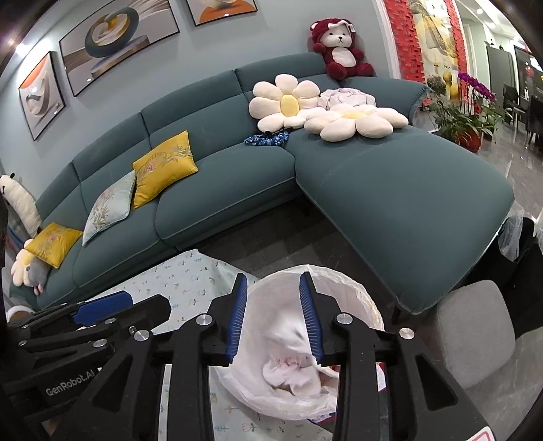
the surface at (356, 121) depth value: 76.6 cm
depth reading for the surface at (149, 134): 117.1 cm
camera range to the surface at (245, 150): 103.2 cm
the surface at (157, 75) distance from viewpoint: 103.9 cm
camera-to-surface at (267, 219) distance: 124.1 cm
